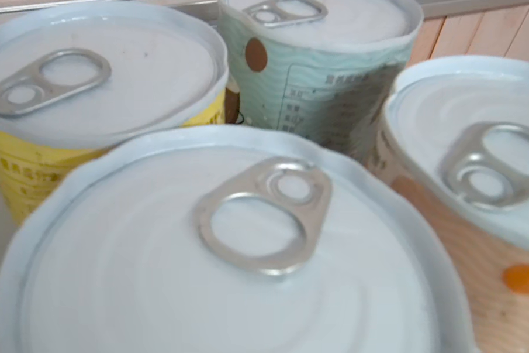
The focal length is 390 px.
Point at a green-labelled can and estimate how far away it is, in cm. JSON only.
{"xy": [318, 30], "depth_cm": 13.5}
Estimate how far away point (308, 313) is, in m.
0.062
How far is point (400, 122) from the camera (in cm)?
9.8
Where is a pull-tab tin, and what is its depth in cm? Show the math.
Pixel: (268, 181)
Endpoints: (206, 195), (320, 229)
Size in the image = √((320 − 206)² + (229 − 195)²) = 119 px
Physical size ≈ 2.2 cm
Distance = focal length × physical size / size in the image = 390 × 2.2 / 119 = 7.2 cm
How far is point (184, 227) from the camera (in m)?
0.072
